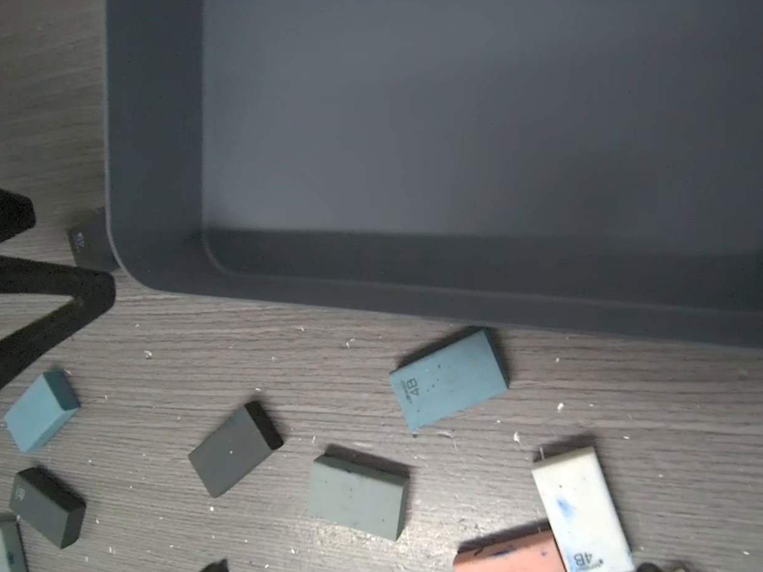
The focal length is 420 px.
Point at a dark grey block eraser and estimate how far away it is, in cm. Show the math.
Pixel: (246, 439)
Endpoints: (217, 429), (251, 469)
Apparent span = sqrt((251 - 217)**2 + (469 - 429)**2) = 52 px
True span ~ 2.5 cm
Distance from the camera = focal length * true span / apparent span = 420 * 2.5 / 52 = 20.2 cm
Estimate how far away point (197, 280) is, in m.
0.178
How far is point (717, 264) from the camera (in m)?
0.144
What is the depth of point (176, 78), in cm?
18.1
